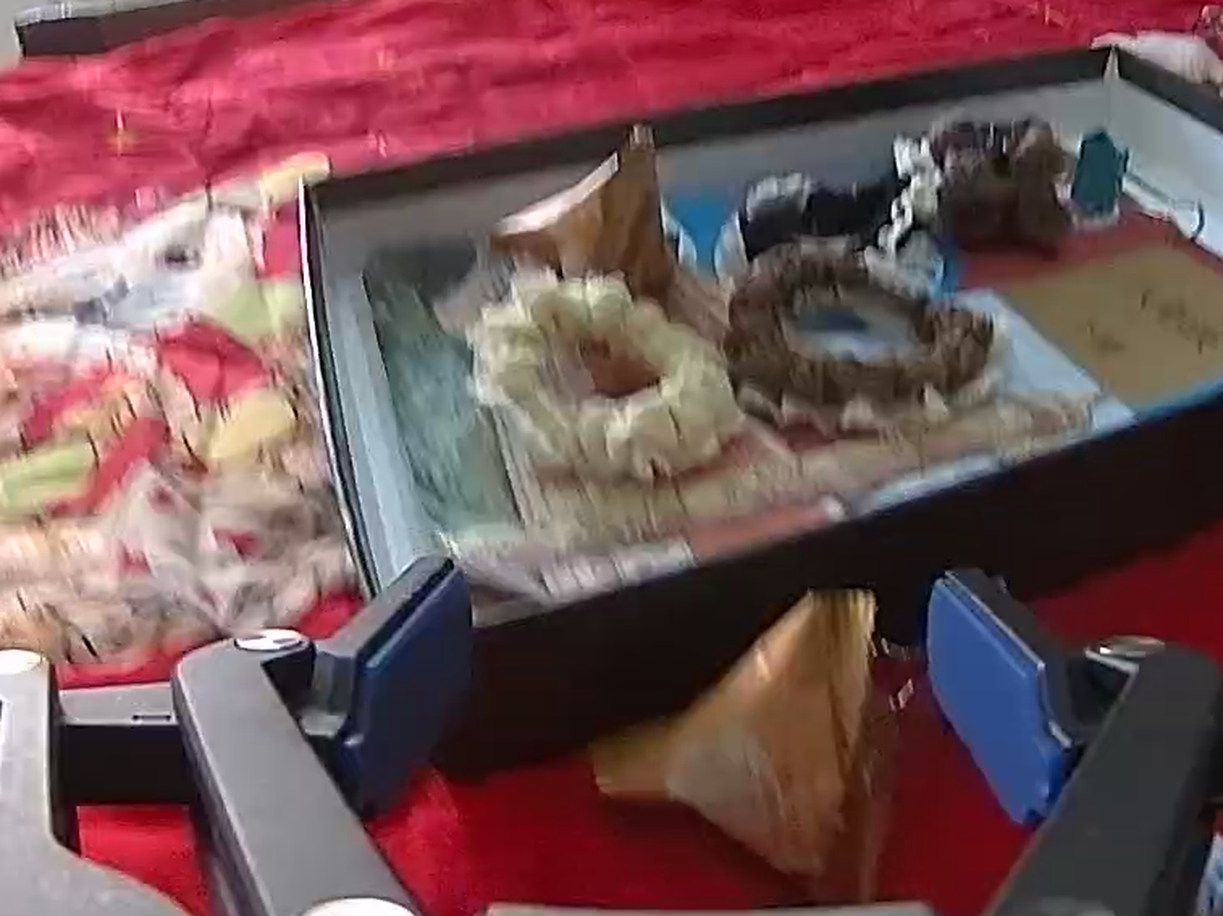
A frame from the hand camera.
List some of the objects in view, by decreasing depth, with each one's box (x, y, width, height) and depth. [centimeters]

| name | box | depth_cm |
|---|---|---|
| brown scrunchie | [927, 118, 144, 136] | 37.9 |
| brown scrunchie | [725, 246, 269, 161] | 31.5 |
| cream scrunchie | [470, 275, 273, 206] | 28.6 |

